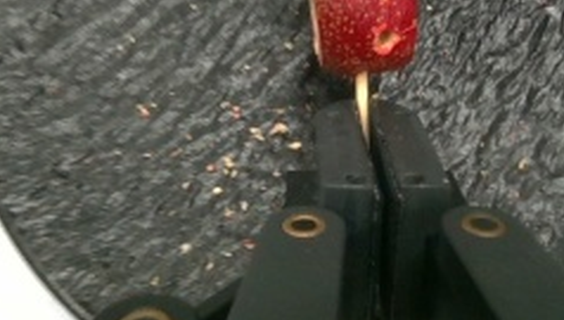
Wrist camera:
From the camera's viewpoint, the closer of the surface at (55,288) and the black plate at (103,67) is the surface at (55,288).
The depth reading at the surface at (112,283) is 11.0 centimetres.
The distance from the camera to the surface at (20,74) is 12.5 centimetres.
